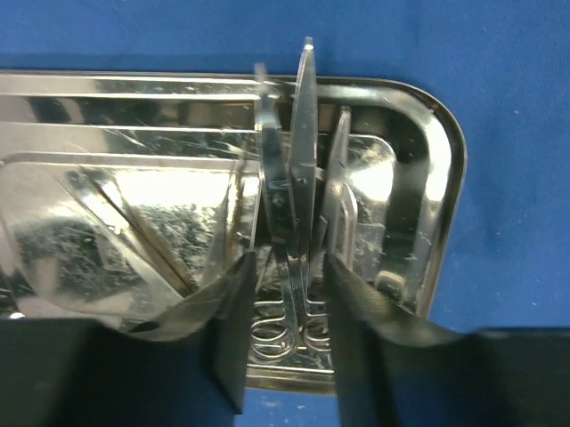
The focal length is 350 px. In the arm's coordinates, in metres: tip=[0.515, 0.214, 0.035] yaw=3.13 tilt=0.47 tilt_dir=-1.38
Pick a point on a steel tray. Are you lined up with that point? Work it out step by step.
Steel tray: pixel (143, 126)
Where the gripper would land: (289, 256)
Error right in the image ≈ -0.060 m
Error up in the image ≈ 0.054 m
Image right, in the arm's axes = (cos(yaw), sin(yaw)) = (cos(3.13), sin(3.13)) = (-1.000, 0.012)
Image up, in the arm's axes = (-sin(yaw), cos(yaw)) = (-0.012, -1.000)
Move = error right * image right + error up * image up = -0.060 * (-1.000, 0.012) + 0.054 * (-0.012, -1.000) = (0.059, -0.055) m
Goal = tip + move = (0.515, 0.214) + (0.059, -0.055) = (0.574, 0.159) m
Distance to move = sqrt(0.059^2 + (-0.055)^2) = 0.081 m
Lined up (within 0.02 m)? 0.081 >= 0.02, so no
